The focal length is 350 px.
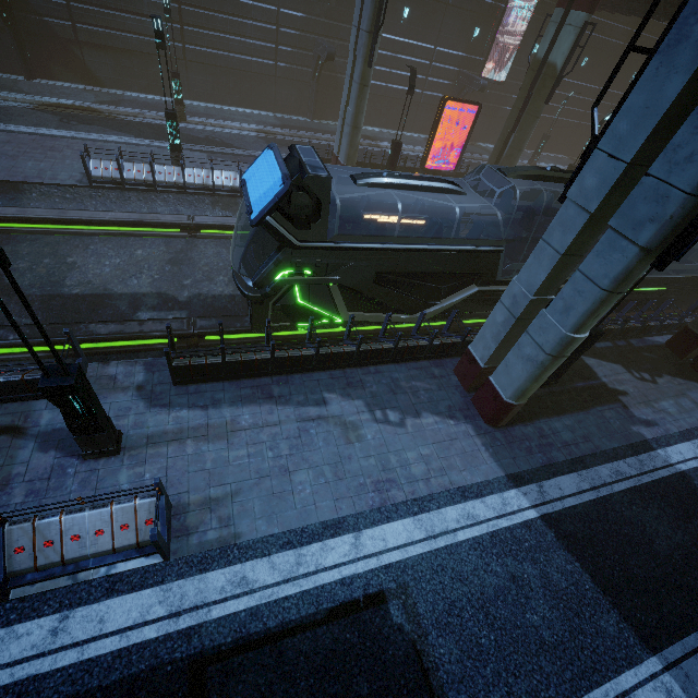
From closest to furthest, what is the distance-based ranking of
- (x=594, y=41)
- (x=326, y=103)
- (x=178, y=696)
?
(x=178, y=696) → (x=326, y=103) → (x=594, y=41)

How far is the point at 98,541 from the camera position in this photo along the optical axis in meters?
5.97

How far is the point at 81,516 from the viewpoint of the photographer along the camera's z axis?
5.93 meters

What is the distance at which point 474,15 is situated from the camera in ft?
86.1

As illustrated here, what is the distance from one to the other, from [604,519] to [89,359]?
1435cm

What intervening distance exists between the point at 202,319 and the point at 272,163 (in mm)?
5225

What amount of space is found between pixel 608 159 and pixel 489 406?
6.04m

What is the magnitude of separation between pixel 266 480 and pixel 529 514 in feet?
20.5

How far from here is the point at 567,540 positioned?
26.5 ft

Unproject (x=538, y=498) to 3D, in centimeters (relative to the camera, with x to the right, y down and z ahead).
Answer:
(468, 371, 864)

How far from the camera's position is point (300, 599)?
20.7 ft

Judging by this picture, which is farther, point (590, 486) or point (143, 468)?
point (590, 486)

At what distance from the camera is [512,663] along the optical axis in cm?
628

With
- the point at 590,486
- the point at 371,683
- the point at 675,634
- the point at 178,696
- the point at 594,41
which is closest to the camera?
the point at 178,696

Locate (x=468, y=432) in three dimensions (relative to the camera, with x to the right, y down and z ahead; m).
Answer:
(3.29, 2.30, 9.62)

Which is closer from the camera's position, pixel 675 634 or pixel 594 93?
pixel 675 634

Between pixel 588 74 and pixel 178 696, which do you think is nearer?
pixel 178 696

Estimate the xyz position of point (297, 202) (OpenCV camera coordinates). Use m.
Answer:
(-1.20, -3.40, 8.09)

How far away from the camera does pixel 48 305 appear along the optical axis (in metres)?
11.2

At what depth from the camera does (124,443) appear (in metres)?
7.61

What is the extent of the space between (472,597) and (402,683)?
6.54ft

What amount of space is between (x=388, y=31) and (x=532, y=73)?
1217cm

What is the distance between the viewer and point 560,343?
297 inches
